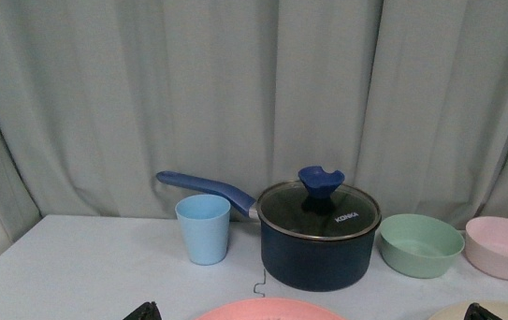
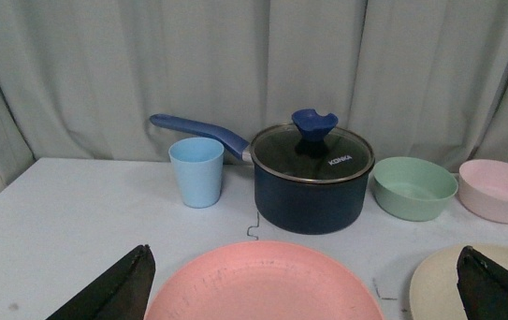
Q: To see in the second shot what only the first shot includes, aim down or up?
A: Up
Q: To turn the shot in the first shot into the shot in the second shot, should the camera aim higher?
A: No
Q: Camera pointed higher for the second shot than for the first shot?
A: No
